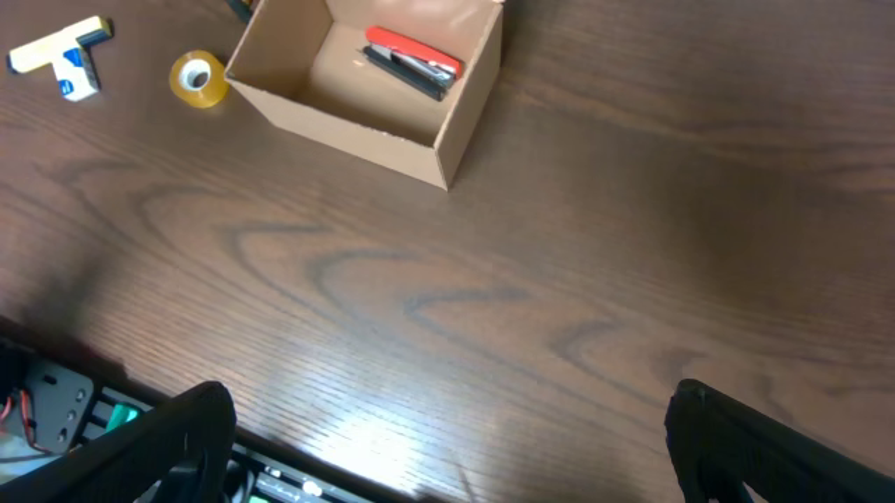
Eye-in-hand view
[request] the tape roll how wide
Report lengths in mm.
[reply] 59
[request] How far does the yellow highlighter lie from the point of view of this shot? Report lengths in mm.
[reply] 490
